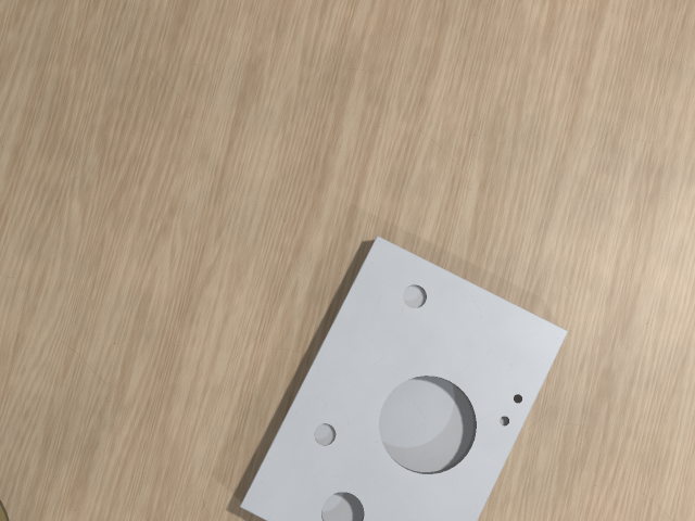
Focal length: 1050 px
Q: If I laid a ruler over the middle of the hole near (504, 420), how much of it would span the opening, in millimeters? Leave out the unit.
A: 5
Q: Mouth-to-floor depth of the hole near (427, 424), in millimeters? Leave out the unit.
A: 14
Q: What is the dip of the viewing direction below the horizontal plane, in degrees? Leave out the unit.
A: 83
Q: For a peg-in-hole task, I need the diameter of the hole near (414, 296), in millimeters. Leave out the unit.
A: 13
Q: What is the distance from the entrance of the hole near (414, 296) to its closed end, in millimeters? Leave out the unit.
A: 4
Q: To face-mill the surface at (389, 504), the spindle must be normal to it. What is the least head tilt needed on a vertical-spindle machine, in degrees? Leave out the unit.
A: 0
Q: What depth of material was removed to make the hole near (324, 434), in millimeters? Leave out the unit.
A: 3
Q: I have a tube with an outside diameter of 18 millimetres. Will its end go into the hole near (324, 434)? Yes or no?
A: No
